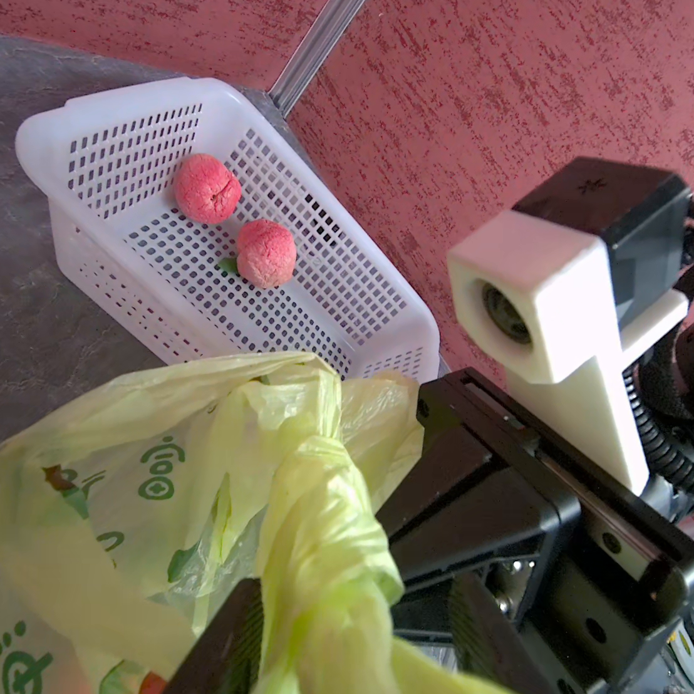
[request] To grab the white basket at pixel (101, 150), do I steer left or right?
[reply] Easy: left.
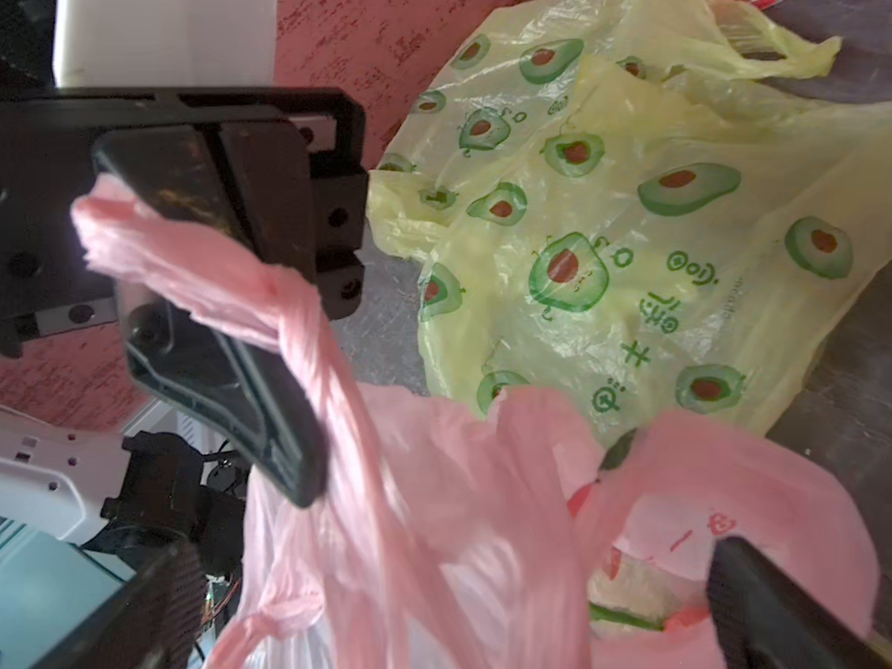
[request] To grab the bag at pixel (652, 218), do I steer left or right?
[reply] Easy: right.
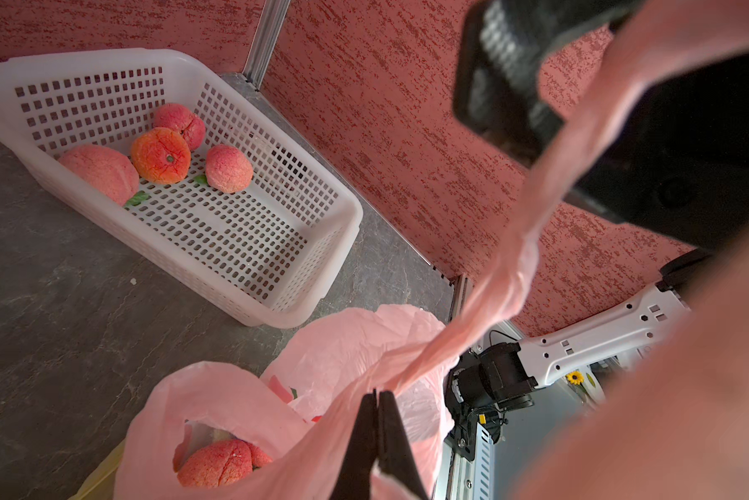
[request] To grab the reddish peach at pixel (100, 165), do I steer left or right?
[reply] Easy: left.
